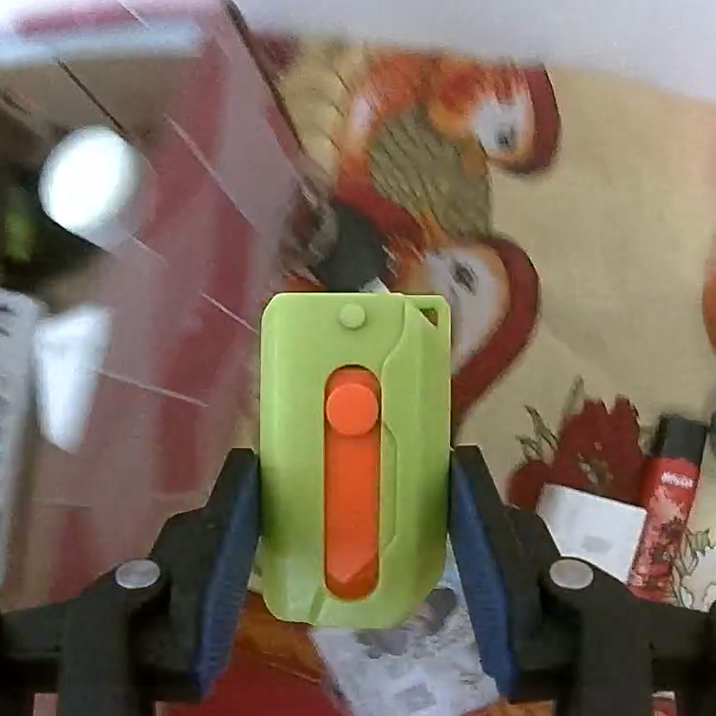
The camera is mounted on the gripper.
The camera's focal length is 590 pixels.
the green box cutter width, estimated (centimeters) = 3.7
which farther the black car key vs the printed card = black car key
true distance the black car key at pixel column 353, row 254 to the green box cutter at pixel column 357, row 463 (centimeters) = 19.7
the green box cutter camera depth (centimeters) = 10.9
